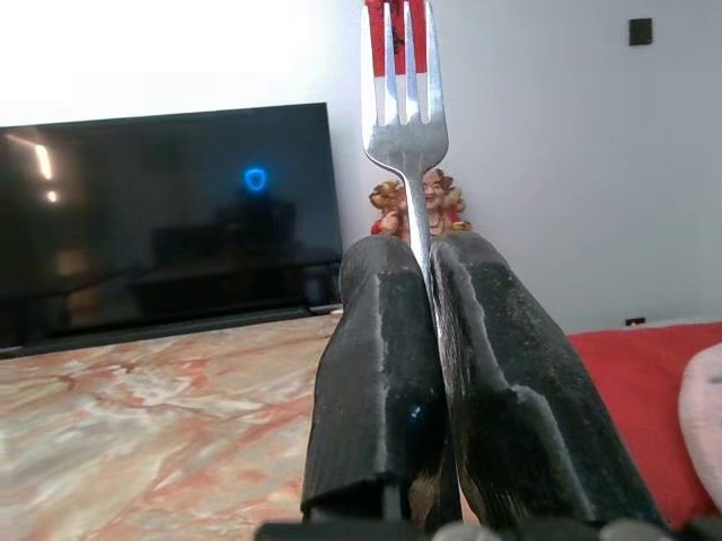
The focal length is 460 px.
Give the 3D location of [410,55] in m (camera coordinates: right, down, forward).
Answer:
(0.014, -0.057, 0.121)

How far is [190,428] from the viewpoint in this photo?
532 millimetres

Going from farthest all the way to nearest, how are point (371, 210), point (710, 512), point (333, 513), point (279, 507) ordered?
1. point (371, 210)
2. point (710, 512)
3. point (279, 507)
4. point (333, 513)

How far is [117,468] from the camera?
464mm

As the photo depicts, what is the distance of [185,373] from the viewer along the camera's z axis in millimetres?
715

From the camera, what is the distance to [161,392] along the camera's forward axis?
646 millimetres

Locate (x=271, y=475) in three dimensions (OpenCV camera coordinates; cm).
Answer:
(-8.2, 19.7, 42.5)

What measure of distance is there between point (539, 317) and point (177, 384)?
696 millimetres

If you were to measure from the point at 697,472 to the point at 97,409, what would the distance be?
0.794m

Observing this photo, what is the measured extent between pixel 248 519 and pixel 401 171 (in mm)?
357

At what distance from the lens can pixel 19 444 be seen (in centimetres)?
53.8

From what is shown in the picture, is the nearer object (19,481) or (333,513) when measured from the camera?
(333,513)

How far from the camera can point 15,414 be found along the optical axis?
63.1 centimetres

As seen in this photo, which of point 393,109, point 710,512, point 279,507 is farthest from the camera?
point 710,512

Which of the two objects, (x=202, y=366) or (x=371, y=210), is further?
(x=371, y=210)

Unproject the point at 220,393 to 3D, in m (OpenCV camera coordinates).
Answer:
(-0.190, 0.176, 0.623)

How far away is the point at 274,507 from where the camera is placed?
379 millimetres

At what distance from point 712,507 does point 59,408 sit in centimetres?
87.8

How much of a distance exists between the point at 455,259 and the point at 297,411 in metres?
0.504

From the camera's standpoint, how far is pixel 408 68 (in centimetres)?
12.0

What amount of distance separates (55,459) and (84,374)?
11.89 inches

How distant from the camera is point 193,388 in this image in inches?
25.68

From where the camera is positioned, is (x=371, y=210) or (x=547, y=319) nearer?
(x=547, y=319)
